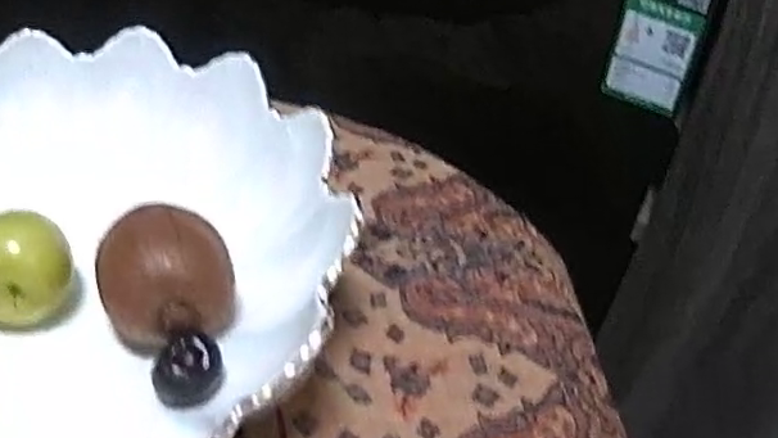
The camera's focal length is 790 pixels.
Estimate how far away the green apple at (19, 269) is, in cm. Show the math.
Real size ≈ 5.0 cm
Opposite edges: (19, 211), (19, 328)
Size in pixels = 328 − 211 = 117 px
Depth = focal length × real size ÷ size in pixels = 790 × 5.0 ÷ 117 = 33.8 cm
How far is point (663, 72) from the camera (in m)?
0.395
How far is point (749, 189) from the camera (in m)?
0.414
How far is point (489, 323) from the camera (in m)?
0.356
